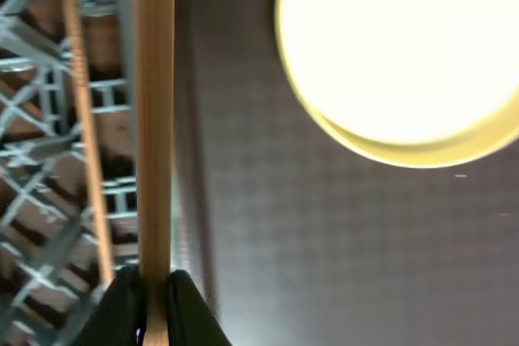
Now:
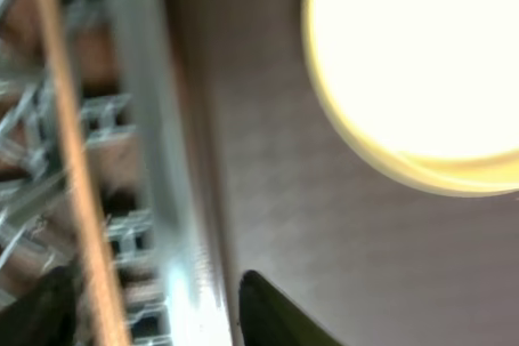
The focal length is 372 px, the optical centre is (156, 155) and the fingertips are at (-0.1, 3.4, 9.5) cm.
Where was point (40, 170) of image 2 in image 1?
[51, 134]
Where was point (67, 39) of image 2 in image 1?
[81, 26]
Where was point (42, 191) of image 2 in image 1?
[50, 154]
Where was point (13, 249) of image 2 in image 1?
[22, 203]
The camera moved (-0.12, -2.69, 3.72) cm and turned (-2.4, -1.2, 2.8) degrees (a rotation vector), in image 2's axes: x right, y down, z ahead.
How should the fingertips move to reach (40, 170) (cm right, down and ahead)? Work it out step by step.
Match in image 1: (51, 134)
Lens distortion: small
Corrected for the turn = (51, 134) rotated by (2.4, 1.2, -2.8) degrees = (58, 123)
Parallax in y = 123 - 170 = -47 px
Pixels from centre = 123 - 155 = -32 px
Depth = (focal length * move down - pixels from centre * move ahead) / parallax = (372 * (-2.69) - (-32) * 3.72) / (-47) = (-1000.68 - (-119.04)) / (-47) = -881.64 / (-47) = 18.8 cm
Right of the camera = (x - centre x) * depth / focal length = (40 - 156) * 18.8 / 372 = -5.9 cm
Down from the camera = (y - centre y) * depth / focal length = (170 - 155) * 18.8 / 372 = 0.8 cm
From the fingertips = (right, down, depth) - fingertips = (-5.9, 0.8, 18.8) - (-0.1, 3.4, 9.5) = (-5.8, -2.6, 9.3) cm
Between the fingers? no
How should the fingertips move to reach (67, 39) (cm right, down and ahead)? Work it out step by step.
Match in image 1: (81, 26)
Lens distortion: small
Corrected for the turn = (81, 26) rotated by (2.4, 1.2, -2.8) degrees = (81, 13)
Parallax in y = 13 - 39 = -26 px
Pixels from centre = 13 - 155 = -142 px
Depth = (focal length * move down - pixels from centre * move ahead) / parallax = (372 * (-2.69) - (-142) * 3.72) / (-26) = (-1000.68 - (-528.24)) / (-26) = -472.44 / (-26) = 18.2 cm
Right of the camera = (x - centre x) * depth / focal length = (67 - 156) * 18.2 / 372 = -4.4 cm
Down from the camera = (y - centre y) * depth / focal length = (39 - 155) * 18.2 / 372 = -5.7 cm
From the fingertips = (right, down, depth) - fingertips = (-4.4, -5.7, 18.2) - (-0.1, 3.4, 9.5) = (-4.3, -9.1, 8.7) cm
Between the fingers? no
